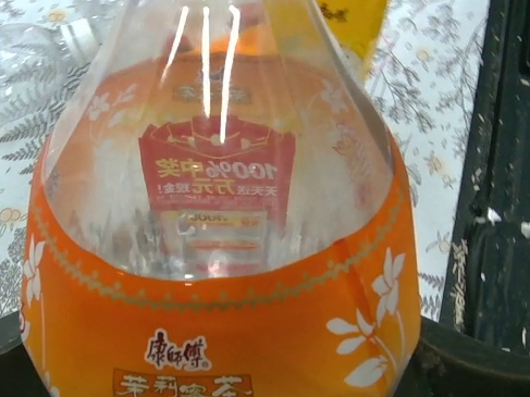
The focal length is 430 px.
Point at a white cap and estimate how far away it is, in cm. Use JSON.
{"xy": [79, 39], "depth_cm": 31.2}
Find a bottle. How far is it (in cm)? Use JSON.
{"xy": [220, 314], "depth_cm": 5.9}
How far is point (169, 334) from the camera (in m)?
0.060
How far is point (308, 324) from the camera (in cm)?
6.1
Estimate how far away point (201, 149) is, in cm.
7.1
